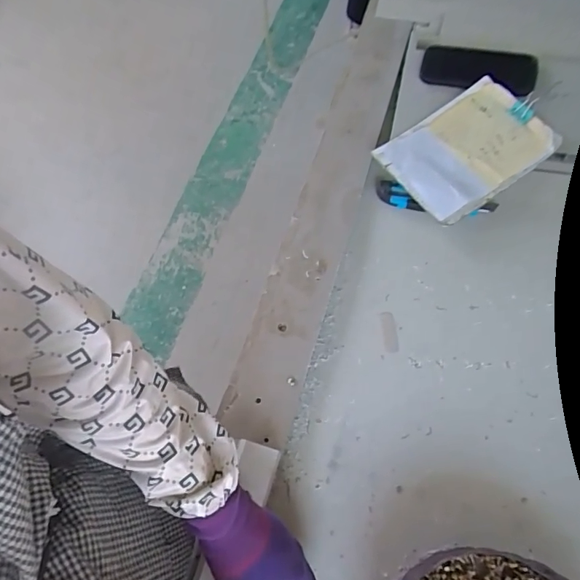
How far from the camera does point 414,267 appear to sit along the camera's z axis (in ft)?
1.953

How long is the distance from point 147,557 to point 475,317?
446 millimetres

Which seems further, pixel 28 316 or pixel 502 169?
pixel 502 169

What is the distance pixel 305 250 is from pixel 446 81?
34.3 centimetres

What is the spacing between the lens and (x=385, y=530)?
0.471m

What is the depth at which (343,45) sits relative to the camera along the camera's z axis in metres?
1.226

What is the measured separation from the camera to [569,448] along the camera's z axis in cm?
48.8

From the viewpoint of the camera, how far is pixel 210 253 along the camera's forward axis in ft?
5.009

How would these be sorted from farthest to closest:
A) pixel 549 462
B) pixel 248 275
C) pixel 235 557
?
pixel 248 275 → pixel 549 462 → pixel 235 557

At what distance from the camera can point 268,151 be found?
1597 millimetres

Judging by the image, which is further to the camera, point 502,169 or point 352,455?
point 502,169

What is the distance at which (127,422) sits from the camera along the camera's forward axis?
0.316m

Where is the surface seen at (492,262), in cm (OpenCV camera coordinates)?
(26.9, -3.6, 58.9)

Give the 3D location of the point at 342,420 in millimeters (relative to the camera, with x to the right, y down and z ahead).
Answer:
(62, 154, 522)

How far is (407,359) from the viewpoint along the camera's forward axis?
54.9 centimetres

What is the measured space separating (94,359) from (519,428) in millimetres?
457

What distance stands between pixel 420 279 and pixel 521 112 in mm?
277

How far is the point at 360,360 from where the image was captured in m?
0.553

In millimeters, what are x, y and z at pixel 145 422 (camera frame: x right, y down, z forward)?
(-105, 97, 324)

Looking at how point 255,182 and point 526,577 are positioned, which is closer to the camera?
point 526,577

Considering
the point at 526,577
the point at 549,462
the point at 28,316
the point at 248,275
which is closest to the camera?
the point at 28,316

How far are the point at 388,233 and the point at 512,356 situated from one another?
8.74 inches

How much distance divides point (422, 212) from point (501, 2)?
17.67 inches
